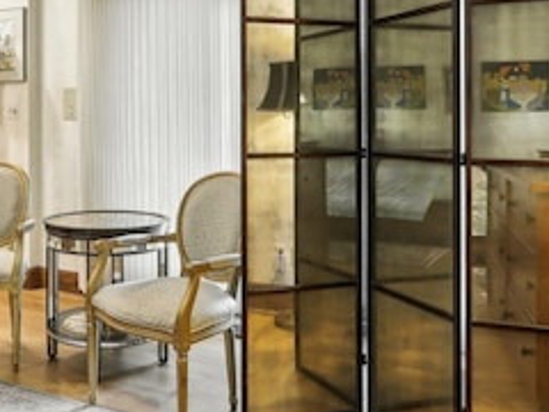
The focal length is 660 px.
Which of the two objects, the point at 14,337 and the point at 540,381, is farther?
the point at 14,337

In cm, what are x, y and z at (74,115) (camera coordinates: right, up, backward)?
(-139, 62, -435)

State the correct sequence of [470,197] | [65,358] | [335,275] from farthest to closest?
[65,358], [335,275], [470,197]

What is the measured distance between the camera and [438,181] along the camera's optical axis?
255 centimetres

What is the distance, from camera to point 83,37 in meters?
4.21

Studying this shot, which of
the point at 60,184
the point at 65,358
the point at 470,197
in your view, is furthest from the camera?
the point at 60,184

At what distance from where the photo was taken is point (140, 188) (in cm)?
422

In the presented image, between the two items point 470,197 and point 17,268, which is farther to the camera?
point 17,268

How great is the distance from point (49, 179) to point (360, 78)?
2597mm

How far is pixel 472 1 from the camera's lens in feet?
7.71

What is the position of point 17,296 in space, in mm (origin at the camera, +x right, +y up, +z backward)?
(-1313, -458, -3261)

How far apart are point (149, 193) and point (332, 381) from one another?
1.80 m

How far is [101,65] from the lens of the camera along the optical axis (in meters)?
4.22

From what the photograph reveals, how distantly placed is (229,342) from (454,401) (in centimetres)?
94

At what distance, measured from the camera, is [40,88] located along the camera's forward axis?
4.40 meters

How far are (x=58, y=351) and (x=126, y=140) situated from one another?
1416 mm

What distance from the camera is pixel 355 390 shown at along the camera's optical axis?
3.02 metres

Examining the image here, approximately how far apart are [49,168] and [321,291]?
248cm

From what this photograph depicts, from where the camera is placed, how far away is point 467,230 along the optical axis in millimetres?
2441

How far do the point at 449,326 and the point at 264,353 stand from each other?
0.72 metres

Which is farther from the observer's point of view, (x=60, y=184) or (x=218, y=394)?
(x=60, y=184)

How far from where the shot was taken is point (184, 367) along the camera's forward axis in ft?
8.48

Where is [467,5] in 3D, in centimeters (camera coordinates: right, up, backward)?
(65, 70, -235)
